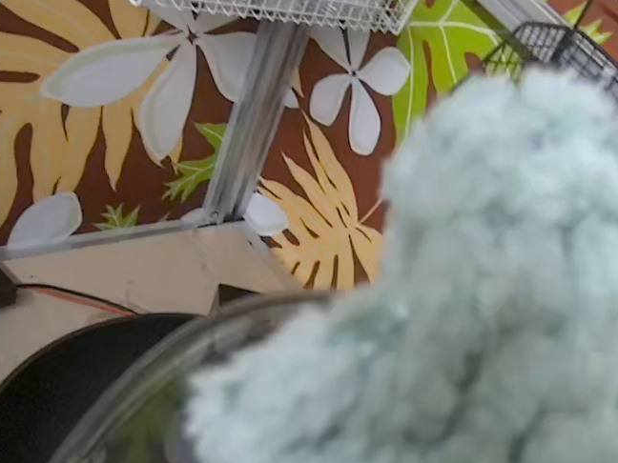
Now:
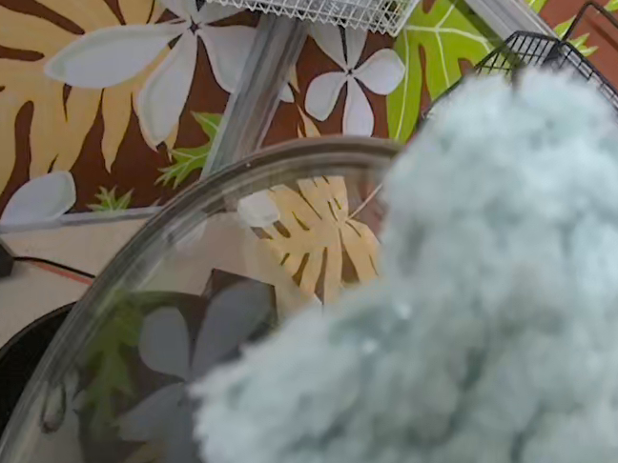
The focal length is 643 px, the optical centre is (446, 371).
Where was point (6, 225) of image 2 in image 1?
[11, 250]
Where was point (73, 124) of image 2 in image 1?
[74, 144]
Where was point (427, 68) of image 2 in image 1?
[433, 64]
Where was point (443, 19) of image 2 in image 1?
[448, 13]
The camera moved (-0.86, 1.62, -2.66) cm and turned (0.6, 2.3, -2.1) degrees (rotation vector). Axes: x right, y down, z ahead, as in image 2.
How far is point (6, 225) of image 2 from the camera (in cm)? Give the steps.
In image 1: (11, 250)
Lens distortion: small, but non-square pixels can throw off triangulation
Depth ≈ 67.6 cm
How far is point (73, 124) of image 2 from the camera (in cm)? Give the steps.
In image 1: (74, 144)
Lens distortion: small, but non-square pixels can throw off triangulation
Depth ≈ 64.9 cm
